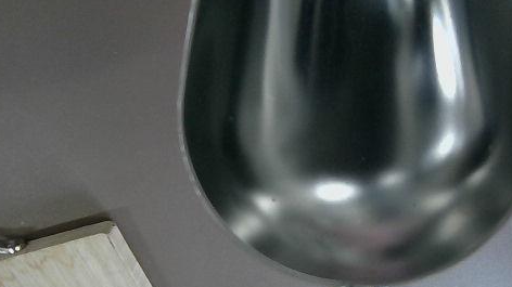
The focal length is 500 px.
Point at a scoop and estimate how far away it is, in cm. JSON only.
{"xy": [361, 92], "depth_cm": 12.0}
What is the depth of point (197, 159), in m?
0.129
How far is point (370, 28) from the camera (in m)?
0.119
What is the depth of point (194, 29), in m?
0.134
